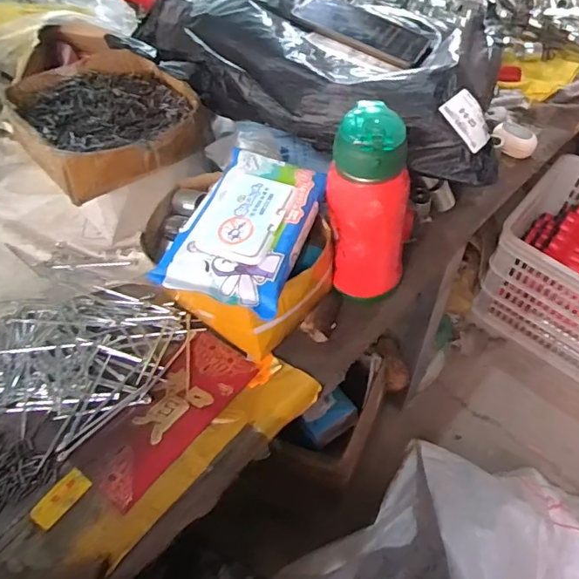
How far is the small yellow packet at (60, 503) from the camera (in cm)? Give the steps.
Edges: (35, 524), (84, 475)
Actual size: about 5.8 cm
Size in pixels = sqrt((84 - 35)^2 + (524 - 475)^2) = 69 px
Focal length: about 510 px
Distance = focal length * actual size / size in pixels = 510 * 5.8 / 69 = 42.9 cm
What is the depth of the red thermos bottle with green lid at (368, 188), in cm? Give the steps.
Edges: (363, 99), (376, 298)
Actual size: about 19.6 cm
Size in pixels = sqrt((376 - 363)^2 + (298 - 99)^2) = 199 px
Distance = focal length * actual size / size in pixels = 510 * 19.6 / 199 = 50.2 cm
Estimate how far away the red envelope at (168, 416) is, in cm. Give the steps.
Edges: (235, 348), (96, 487)
Actual size: about 18.2 cm
Size in pixels = sqrt((235 - 96)^2 + (487 - 348)^2) = 197 px
Distance = focal length * actual size / size in pixels = 510 * 18.2 / 197 = 47.1 cm
